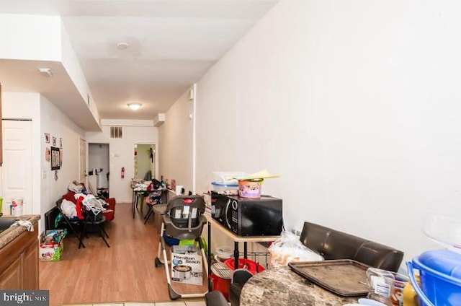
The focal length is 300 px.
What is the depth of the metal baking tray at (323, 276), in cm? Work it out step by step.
Edge pixels: (289, 266), (368, 266)
Physical size ~ 28.0 cm
Size in pixels = 368 - 289 = 79 px
Distance = focal length * physical size / size in pixels = 300 * 28.0 / 79 = 106.3 cm
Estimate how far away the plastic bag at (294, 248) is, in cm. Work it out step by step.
Edge pixels: (270, 264), (322, 256)
Physical size ~ 26.7 cm
Size in pixels = sqrt((322 - 270)**2 + (264 - 256)**2) = 53 px
Distance = focal length * physical size / size in pixels = 300 * 26.7 / 53 = 151.1 cm
